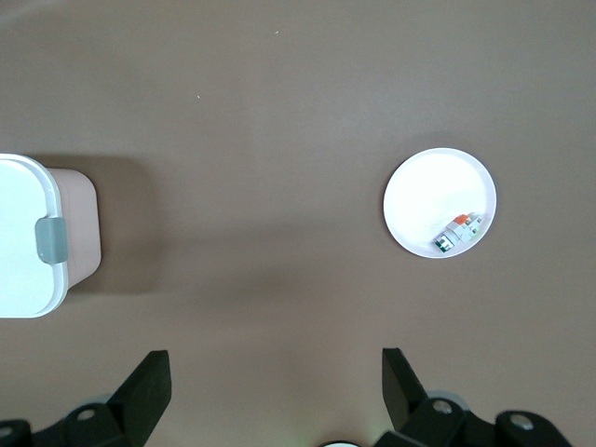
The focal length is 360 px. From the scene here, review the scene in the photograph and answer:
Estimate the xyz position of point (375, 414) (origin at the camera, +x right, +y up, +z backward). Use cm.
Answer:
(14.5, -36.4, -68.7)

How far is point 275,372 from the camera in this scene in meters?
0.685

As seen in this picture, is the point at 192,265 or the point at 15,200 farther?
the point at 192,265

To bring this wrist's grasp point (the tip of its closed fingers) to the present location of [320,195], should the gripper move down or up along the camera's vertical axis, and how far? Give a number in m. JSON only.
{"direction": "up", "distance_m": 0.111}

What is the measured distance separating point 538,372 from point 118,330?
789 millimetres

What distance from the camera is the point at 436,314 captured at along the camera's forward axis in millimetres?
646

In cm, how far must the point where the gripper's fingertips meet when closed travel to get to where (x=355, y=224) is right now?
48.0

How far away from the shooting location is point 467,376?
66.2cm

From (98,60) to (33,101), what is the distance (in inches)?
5.47

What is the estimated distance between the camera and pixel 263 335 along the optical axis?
673 mm

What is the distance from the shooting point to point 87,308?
0.686 m

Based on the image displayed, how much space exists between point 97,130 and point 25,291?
0.942 ft

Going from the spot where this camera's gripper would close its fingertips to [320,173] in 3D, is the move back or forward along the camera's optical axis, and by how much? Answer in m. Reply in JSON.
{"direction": "forward", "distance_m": 0.453}

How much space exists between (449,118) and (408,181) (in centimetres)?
12.0

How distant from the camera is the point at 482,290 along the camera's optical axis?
633 millimetres

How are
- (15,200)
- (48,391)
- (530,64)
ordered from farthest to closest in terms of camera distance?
(48,391) → (530,64) → (15,200)

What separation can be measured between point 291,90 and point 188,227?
298mm

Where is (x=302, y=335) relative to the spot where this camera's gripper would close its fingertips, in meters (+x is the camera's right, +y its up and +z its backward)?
(0.014, -0.146, -0.505)

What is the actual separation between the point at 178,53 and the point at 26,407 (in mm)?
762

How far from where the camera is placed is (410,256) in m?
0.631

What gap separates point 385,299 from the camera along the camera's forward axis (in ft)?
2.123

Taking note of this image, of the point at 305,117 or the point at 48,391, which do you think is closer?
the point at 305,117

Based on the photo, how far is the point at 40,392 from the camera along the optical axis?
2.376 ft

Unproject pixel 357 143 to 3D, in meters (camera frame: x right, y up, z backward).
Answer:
(0.095, 0.136, -0.606)

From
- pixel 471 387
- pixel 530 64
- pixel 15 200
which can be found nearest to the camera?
pixel 15 200

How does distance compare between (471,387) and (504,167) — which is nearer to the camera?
(504,167)

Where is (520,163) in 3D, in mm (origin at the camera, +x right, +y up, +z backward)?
(365, 102, -594)
